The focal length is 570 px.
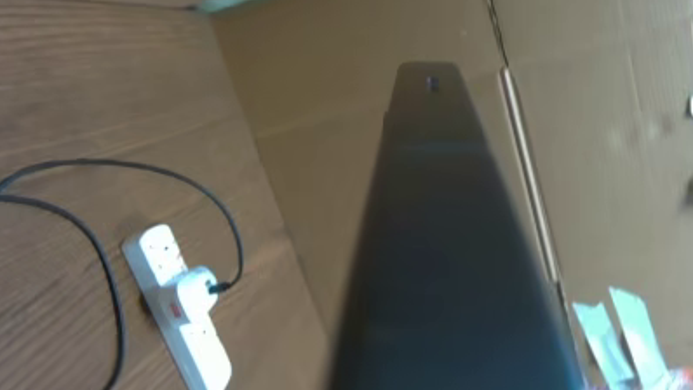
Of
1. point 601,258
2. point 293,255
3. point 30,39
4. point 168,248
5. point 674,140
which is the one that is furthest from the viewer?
point 293,255

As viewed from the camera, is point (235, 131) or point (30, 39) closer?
point (30, 39)

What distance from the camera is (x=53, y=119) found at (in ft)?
1.949

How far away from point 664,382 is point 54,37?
107.4 centimetres

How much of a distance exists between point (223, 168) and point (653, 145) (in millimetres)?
684

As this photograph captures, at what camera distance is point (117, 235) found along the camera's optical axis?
0.631 metres

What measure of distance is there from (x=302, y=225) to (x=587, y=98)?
0.535m

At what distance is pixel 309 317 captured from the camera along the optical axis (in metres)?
1.024

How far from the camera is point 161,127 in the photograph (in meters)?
0.758

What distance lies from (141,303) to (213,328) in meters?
0.097

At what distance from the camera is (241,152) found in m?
0.947

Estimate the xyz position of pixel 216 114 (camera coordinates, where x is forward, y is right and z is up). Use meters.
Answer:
(0.906, -0.195, 0.124)

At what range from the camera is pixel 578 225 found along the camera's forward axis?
0.923 meters

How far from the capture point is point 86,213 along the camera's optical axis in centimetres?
59.8

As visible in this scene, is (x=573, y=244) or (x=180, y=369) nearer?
(x=180, y=369)

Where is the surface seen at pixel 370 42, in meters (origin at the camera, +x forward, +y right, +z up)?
(0.920, 0.040, 0.246)

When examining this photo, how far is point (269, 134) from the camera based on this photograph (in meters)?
0.999

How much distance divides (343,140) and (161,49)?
1.024 feet

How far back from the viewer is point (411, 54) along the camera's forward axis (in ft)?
2.986

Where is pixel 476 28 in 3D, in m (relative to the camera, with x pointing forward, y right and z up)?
(0.880, 0.206, 0.264)

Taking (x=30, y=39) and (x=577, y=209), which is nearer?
(x=30, y=39)

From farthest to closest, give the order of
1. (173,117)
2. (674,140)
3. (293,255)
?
(293,255) > (674,140) > (173,117)

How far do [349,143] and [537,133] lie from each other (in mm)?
315
